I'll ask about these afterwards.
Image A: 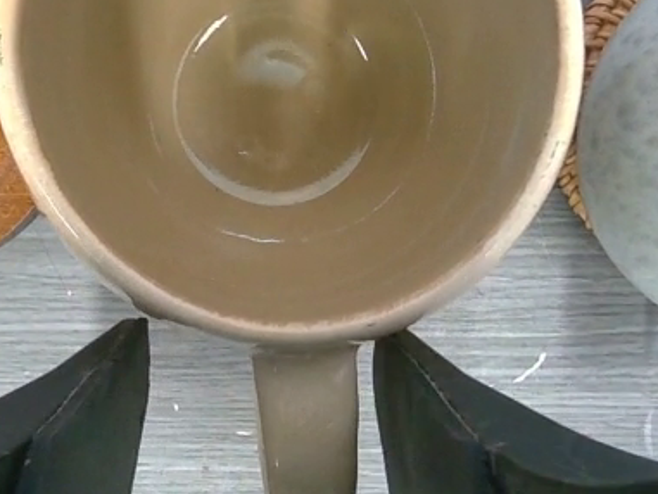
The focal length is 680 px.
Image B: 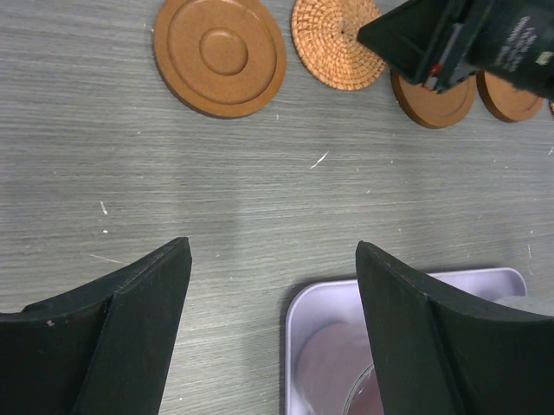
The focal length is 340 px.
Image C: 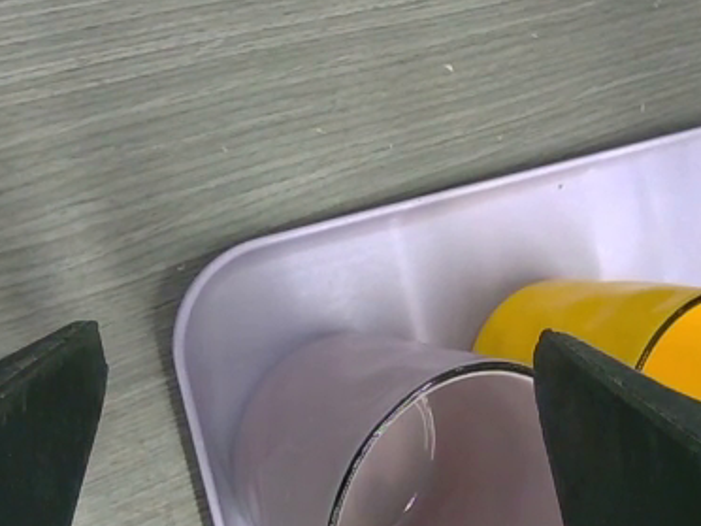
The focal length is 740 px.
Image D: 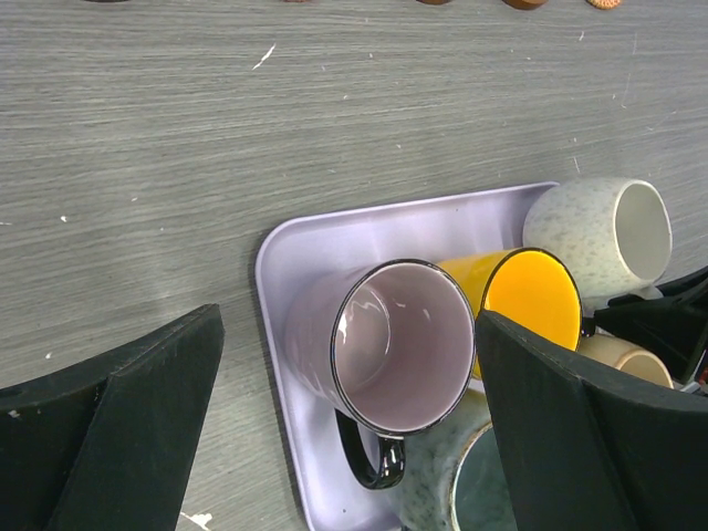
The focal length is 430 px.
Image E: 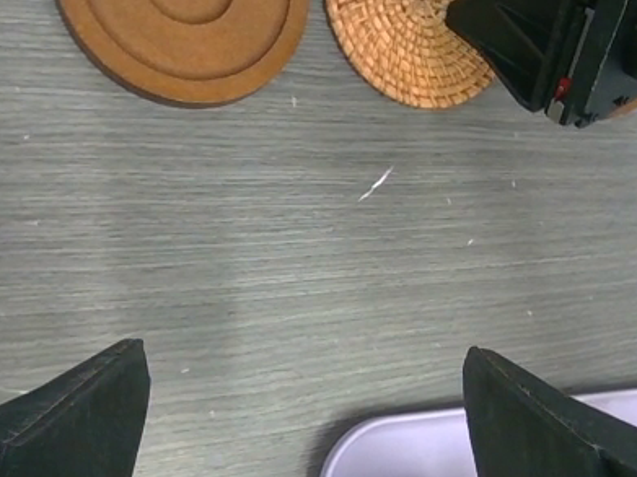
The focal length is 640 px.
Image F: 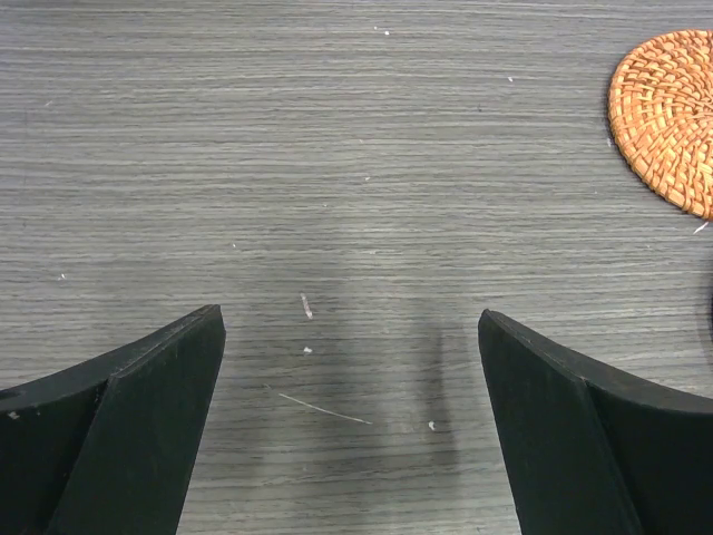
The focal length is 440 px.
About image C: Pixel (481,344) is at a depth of 28.9 centimetres.
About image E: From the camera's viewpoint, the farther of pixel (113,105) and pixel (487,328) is pixel (487,328).
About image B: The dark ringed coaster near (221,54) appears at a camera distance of 27.9 centimetres.
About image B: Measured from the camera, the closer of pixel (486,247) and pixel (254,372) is pixel (254,372).
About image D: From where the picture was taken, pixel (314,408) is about 28.5 centimetres away.
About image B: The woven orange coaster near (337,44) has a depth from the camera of 32.0 centimetres.
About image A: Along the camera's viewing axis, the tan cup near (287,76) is 16.9 centimetres out.
